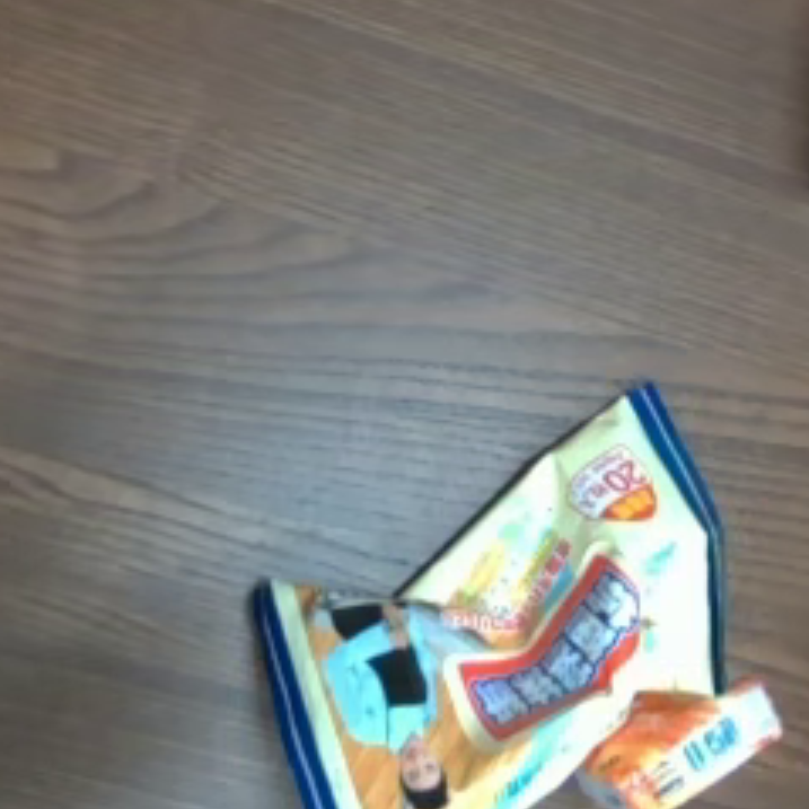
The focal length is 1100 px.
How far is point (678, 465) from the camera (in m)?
0.463
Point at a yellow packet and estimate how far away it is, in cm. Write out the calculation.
Location: (458, 685)
Edge pixels: (298, 773), (722, 547)
Size in the image = √((722 - 298)² + (773 - 547)²) = 480 px
Actual size ≈ 19.7 cm
Depth = focal length · actual size / size in the image = 1100 · 19.7 / 480 = 45.1 cm
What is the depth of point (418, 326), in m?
0.471
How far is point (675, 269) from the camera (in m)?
0.493
